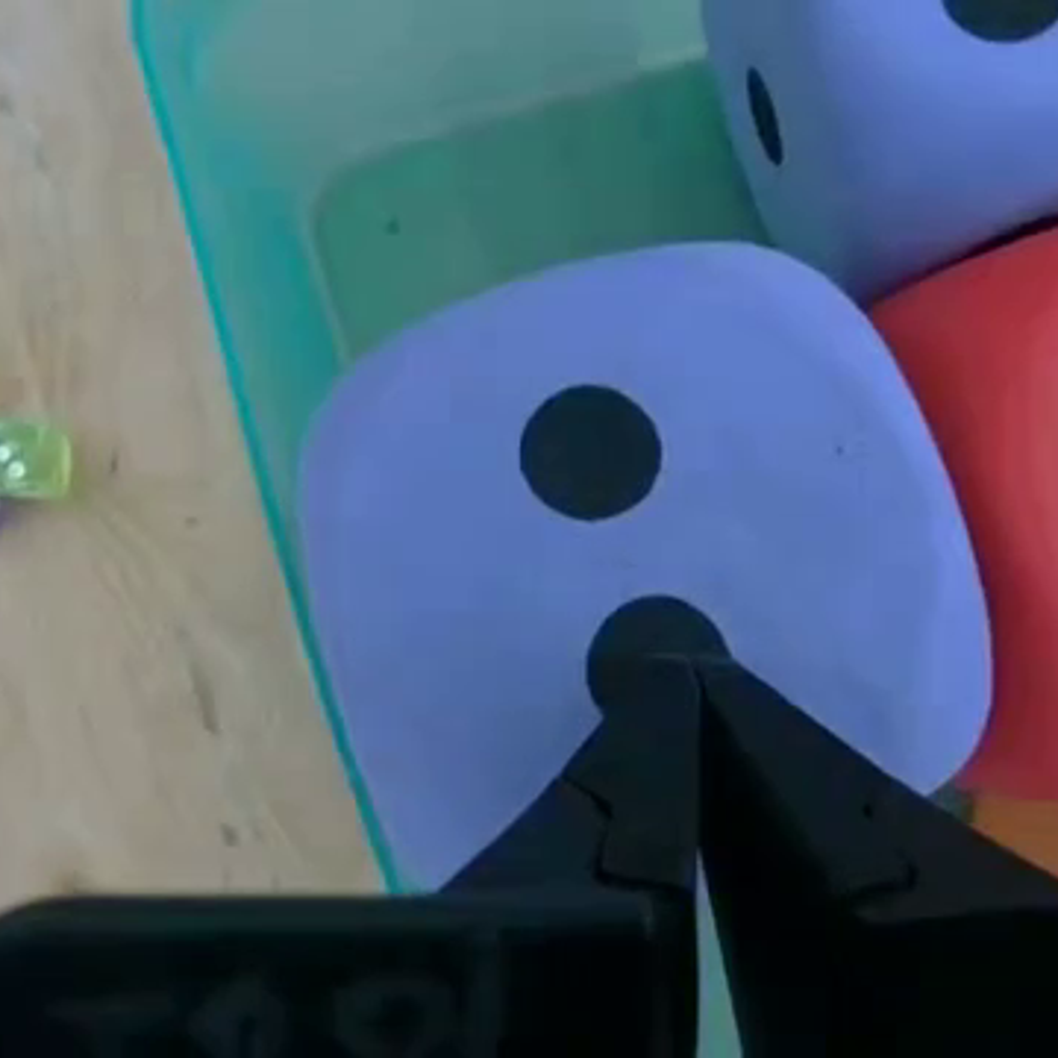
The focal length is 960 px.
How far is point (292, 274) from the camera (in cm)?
19.1
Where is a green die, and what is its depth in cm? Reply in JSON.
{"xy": [19, 451], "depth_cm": 18.1}
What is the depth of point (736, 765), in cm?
8.1
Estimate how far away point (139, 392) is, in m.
0.187
